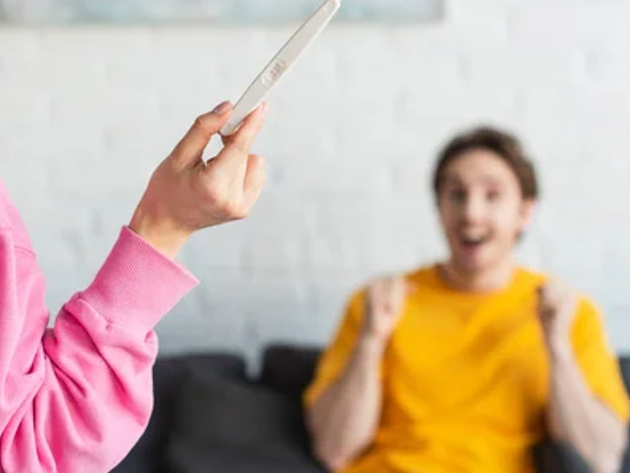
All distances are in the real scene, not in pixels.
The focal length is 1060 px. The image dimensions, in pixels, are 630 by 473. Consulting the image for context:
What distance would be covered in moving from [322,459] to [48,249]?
0.81 metres

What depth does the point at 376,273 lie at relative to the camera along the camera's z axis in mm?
2243

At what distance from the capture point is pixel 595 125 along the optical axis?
213 centimetres

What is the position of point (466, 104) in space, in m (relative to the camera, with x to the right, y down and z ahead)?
(0.31, -0.27, 2.16)

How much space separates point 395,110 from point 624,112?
449mm

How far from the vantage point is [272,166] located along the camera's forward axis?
2.21 meters

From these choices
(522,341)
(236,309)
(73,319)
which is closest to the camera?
(73,319)

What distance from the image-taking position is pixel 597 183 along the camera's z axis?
85.0 inches

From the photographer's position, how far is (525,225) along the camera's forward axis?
200 cm

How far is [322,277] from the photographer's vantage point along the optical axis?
7.40ft

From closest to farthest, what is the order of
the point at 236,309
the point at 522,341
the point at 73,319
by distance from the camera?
the point at 73,319, the point at 522,341, the point at 236,309

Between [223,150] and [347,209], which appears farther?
[347,209]

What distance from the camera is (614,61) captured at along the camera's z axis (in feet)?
6.92

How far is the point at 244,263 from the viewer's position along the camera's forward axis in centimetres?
227

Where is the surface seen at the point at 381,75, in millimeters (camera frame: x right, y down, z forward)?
(134, -328, 2172)

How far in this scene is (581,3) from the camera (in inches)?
82.6

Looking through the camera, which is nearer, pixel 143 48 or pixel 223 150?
pixel 223 150

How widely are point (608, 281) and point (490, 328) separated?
0.38 meters

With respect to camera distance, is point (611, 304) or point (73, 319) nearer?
point (73, 319)

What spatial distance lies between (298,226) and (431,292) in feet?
1.19

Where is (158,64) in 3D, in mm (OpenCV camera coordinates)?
(-332, -364, 2233)

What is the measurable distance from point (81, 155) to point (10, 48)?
275 mm

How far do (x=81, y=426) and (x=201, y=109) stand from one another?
5.30 ft
